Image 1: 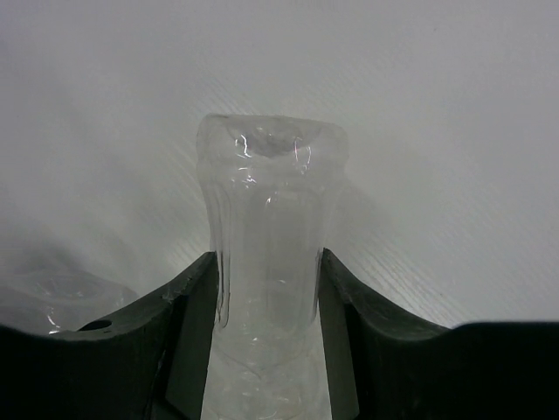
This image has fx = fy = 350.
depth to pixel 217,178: 229mm
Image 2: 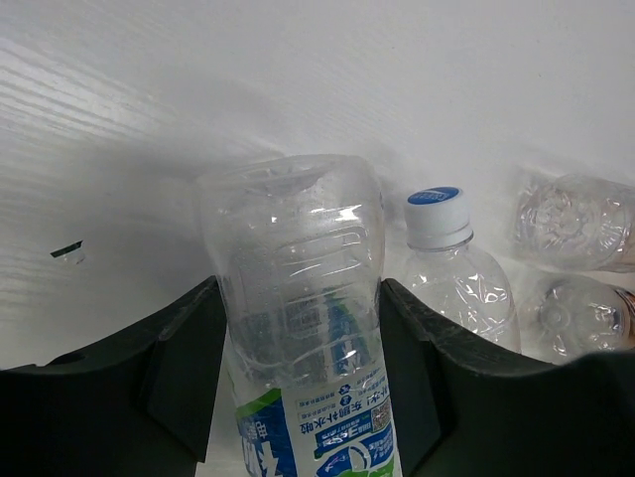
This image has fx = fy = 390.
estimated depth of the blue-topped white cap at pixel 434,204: 176mm
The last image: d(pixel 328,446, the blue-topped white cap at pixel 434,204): 111mm
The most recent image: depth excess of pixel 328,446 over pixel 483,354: 71mm
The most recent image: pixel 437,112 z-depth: 220mm
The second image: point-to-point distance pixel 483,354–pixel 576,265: 225mm
